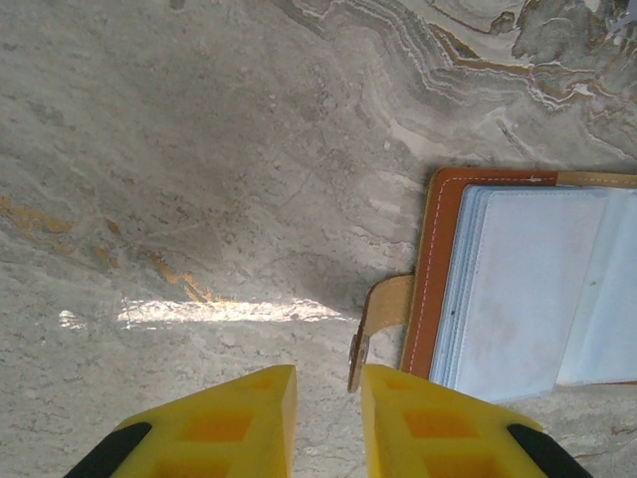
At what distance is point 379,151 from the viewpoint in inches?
5.16

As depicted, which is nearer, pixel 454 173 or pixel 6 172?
pixel 6 172

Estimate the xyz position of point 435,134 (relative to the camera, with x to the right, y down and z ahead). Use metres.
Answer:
(0.039, -0.036, 0.136)

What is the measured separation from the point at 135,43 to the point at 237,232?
5.8 cm

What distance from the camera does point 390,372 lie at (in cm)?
8.3

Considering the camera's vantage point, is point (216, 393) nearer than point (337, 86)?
Yes

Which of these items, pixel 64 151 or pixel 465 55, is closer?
pixel 64 151

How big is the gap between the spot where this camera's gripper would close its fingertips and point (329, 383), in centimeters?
6.7

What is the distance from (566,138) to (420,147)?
0.066m

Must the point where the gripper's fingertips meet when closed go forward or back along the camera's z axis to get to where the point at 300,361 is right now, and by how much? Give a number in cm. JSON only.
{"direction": "forward", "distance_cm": 5.5}

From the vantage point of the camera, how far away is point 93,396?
12.7cm

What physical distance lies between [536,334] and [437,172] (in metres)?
0.088

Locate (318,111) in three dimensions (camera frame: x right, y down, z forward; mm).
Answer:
(-2, -40, 120)

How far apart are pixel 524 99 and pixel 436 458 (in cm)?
13.2

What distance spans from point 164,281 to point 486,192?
0.371 ft

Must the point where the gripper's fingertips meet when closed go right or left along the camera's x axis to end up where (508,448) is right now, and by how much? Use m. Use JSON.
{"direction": "right", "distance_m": 0.025}

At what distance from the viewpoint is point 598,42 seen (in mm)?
144

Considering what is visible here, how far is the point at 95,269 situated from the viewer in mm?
115

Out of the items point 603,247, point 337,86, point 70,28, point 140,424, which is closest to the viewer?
point 140,424

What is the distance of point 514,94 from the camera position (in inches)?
5.52

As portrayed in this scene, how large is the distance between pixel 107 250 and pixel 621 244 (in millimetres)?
198

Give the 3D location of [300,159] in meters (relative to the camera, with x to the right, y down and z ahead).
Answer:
(-0.007, -0.025, 0.124)

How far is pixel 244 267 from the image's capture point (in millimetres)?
129

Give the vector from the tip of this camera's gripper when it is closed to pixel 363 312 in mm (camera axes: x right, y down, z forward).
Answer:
(14, -8, 54)

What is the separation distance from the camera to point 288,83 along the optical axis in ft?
0.378

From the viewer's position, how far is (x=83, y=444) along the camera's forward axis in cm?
13.1

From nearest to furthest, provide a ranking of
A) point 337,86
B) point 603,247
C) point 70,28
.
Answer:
1. point 70,28
2. point 337,86
3. point 603,247
